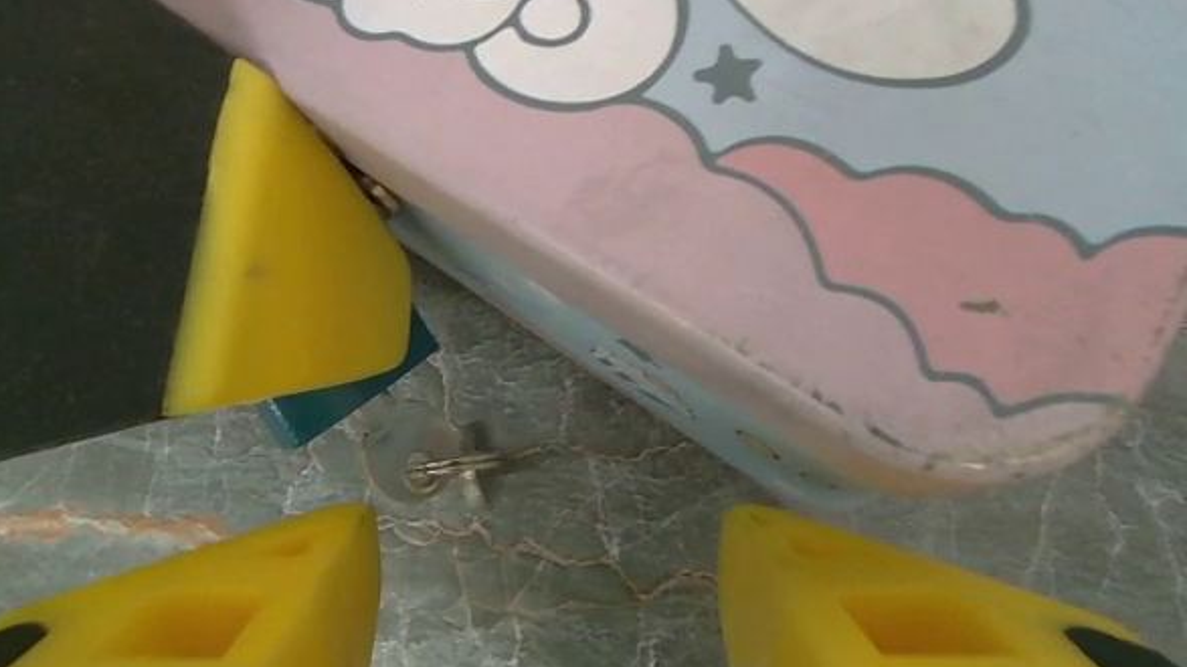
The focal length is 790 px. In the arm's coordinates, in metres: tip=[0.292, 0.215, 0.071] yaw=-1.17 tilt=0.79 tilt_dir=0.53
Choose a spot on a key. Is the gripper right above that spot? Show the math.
Key: at (451, 469)
Going straight down, the gripper lands at: (591, 531)
Offset right in the image ≈ -0.027 m
Offset up in the image ≈ 0.011 m
Image right, in the arm's axes = (cos(yaw), sin(yaw)) = (cos(-1.17), sin(-1.17)) = (0.390, -0.921)
Image up, in the arm's axes = (-sin(yaw), cos(yaw)) = (0.921, 0.390)
Move = offset right · image right + offset up · image up = -0.027 · (0.390, -0.921) + 0.011 · (0.921, 0.390) = (0.000, 0.029) m
Goal = tip + move = (0.292, 0.215) + (0.000, 0.029) = (0.292, 0.244) m
Length of the move = √(0.000² + 0.029²) = 0.029 m
Lined up (within 0.02 m)? 0.029 ≥ 0.02, so no
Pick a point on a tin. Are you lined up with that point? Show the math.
Tin: at (741, 73)
Going straight down, the gripper lands at: (591, 531)
Offset right in the image ≈ 0.022 m
Offset up in the image ≈ 0.041 m
Image right, in the arm's axes = (cos(yaw), sin(yaw)) = (cos(-1.17), sin(-1.17)) = (0.390, -0.921)
Image up, in the arm's axes = (-sin(yaw), cos(yaw)) = (0.921, 0.390)
Move = offset right · image right + offset up · image up = 0.022 · (0.390, -0.921) + 0.041 · (0.921, 0.390) = (0.046, -0.004) m
Goal = tip + move = (0.292, 0.215) + (0.046, -0.004) = (0.338, 0.211) m
Length of the move = √(0.046² + (-0.004)²) = 0.046 m
Lined up (within 0.02 m)? 0.046 ≥ 0.02, so no
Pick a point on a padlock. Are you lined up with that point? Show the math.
Padlock: at (344, 403)
Going straight down, the gripper lands at: (591, 531)
Offset right in the image ≈ -0.028 m
Offset up in the image ≈ 0.017 m
Image right, in the arm's axes = (cos(yaw), sin(yaw)) = (cos(-1.17), sin(-1.17)) = (0.390, -0.921)
Image up, in the arm's axes = (-sin(yaw), cos(yaw)) = (0.921, 0.390)
Move = offset right · image right + offset up · image up = -0.028 · (0.390, -0.921) + 0.017 · (0.921, 0.390) = (0.005, 0.032) m
Goal = tip + move = (0.292, 0.215) + (0.005, 0.032) = (0.297, 0.247) m
Length of the move = √(0.005² + 0.032²) = 0.032 m
Lined up (within 0.02 m)? 0.032 ≥ 0.02, so no
